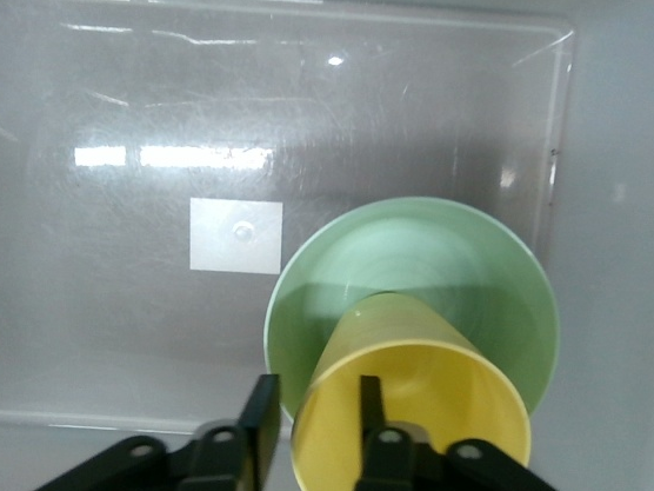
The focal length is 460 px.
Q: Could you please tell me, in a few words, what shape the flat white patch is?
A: Roughly square, slightly rectangular
Q: How far from the camera would you say the green bowl located at [482, 276] is (cm)?
A: 21.8 centimetres
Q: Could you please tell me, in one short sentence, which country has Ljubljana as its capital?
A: Ljubljana is the capital of Slovenia.
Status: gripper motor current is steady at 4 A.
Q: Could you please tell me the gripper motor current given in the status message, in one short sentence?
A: The gripper motor current is 4 A.
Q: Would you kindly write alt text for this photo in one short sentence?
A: A black gripper reaches towards a yellow cup and a pale green bowl on a shiny grey surface.
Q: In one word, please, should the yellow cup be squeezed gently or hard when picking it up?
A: Gently
Q: What's the spatial distance between the pale mint-green round bowl located at [438, 266] and the small yellow plastic cup located at [420, 412] (cm)?
A: 7.1 centimetres
Q: What's the distance from my viewpoint to the point at [228, 285] (cm)?
A: 23.1 centimetres
